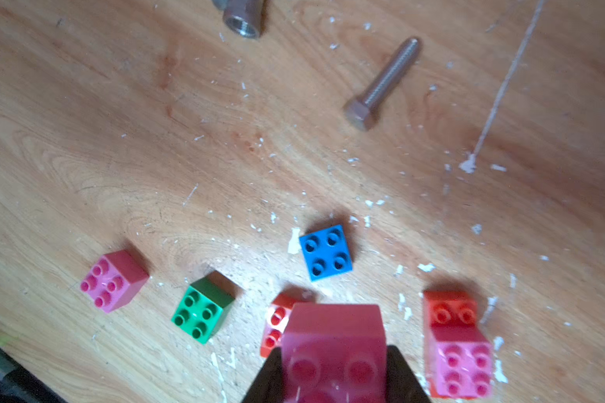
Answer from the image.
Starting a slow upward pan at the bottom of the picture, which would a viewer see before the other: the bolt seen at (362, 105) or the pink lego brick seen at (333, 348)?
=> The pink lego brick
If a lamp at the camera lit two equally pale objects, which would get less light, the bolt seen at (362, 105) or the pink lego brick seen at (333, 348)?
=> The bolt
